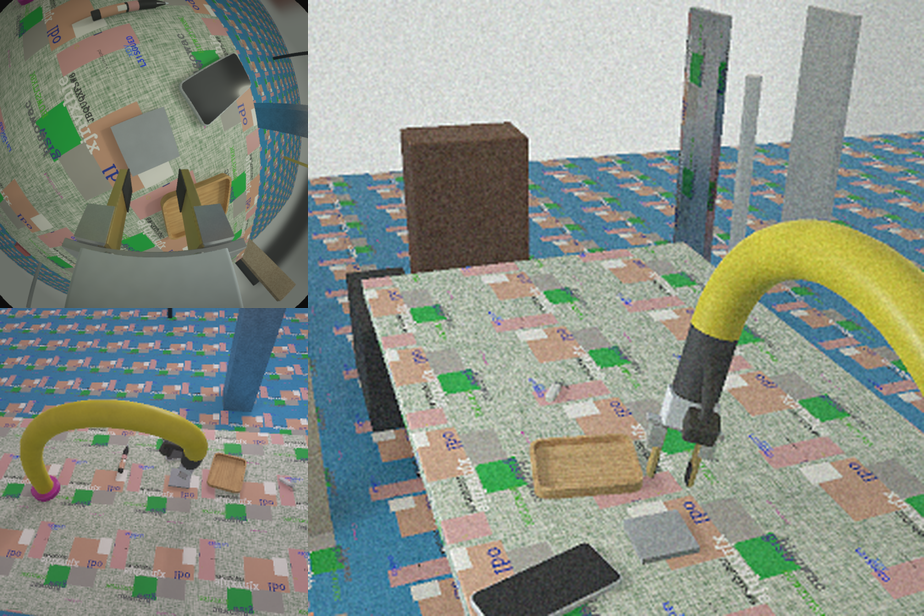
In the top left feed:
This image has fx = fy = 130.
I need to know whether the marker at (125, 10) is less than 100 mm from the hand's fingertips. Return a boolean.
False
